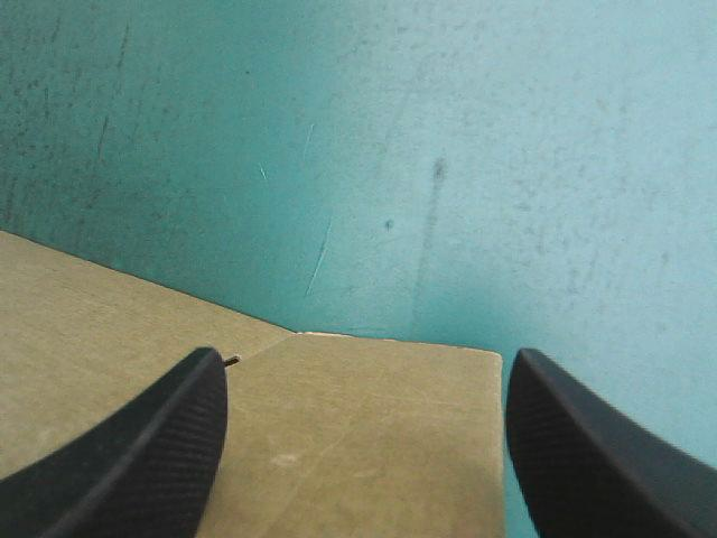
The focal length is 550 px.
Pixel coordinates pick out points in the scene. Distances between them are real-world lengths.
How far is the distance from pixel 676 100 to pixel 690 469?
0.24m

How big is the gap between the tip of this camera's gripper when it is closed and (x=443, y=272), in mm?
163

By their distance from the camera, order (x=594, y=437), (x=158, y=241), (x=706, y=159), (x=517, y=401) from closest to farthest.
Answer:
(x=594, y=437) → (x=517, y=401) → (x=706, y=159) → (x=158, y=241)

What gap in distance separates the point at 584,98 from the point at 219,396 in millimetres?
233

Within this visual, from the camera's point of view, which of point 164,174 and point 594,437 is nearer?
point 594,437

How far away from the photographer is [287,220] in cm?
29.7

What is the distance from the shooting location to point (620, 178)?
0.873 ft

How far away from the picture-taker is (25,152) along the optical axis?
33.3cm

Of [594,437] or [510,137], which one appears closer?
[594,437]

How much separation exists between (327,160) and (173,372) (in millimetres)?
203

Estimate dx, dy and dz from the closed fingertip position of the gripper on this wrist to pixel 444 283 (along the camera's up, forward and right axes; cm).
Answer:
(1.2, 15.6, 4.2)

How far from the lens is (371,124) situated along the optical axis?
29.2cm

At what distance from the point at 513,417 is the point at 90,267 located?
267 millimetres

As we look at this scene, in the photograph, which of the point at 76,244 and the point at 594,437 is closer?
the point at 594,437

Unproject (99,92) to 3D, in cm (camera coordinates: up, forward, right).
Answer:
(8.8, 32.6, -15.1)

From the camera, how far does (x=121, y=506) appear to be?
0.239 feet

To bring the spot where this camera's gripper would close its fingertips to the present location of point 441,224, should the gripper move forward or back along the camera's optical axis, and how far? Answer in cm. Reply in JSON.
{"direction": "forward", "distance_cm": 15.8}

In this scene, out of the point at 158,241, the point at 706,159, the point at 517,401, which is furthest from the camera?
the point at 158,241

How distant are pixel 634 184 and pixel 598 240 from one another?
1.23 inches

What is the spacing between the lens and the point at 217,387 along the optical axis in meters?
0.12

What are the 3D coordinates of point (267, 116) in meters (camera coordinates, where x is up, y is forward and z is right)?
(0.070, 0.304, -0.050)

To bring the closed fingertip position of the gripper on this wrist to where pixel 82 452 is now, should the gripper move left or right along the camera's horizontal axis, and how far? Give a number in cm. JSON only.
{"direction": "left", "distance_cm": 4.0}

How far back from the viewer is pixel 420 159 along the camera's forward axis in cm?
28.6

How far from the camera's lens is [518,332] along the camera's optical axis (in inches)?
10.61

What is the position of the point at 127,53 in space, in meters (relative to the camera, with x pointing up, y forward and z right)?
(0.111, 0.325, -0.134)

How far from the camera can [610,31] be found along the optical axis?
0.27 metres
